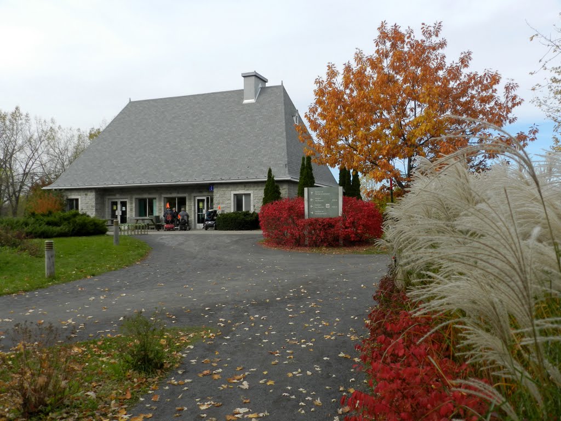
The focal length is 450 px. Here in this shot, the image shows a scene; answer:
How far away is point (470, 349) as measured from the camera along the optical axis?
2781 millimetres

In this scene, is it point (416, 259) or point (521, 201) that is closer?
point (521, 201)

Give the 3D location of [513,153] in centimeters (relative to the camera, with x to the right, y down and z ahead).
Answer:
(95, -23, 183)

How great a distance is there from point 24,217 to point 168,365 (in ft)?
60.4

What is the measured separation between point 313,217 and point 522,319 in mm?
14435

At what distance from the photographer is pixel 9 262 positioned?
12148mm

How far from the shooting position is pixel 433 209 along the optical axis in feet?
14.2

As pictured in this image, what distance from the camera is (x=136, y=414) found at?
13.2 feet

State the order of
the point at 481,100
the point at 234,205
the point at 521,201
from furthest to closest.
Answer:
the point at 234,205, the point at 481,100, the point at 521,201

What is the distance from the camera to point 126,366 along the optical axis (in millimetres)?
4875

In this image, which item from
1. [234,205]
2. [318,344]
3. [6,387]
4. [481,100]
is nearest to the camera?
[6,387]

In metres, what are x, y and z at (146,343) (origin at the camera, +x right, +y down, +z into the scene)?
(-1.47, 1.46, 4.89)

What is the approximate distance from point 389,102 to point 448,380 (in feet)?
43.4

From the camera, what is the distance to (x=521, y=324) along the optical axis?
6.28 feet

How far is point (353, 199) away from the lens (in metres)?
16.8

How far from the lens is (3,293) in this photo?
30.8ft

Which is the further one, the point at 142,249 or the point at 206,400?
the point at 142,249

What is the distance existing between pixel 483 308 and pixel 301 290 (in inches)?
278

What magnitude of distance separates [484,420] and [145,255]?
14110 mm

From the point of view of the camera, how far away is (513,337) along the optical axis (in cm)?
206

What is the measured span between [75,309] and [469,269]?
289 inches

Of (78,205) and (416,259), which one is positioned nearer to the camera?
(416,259)

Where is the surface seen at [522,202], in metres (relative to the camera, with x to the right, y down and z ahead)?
(1.30, -0.05, 2.39)
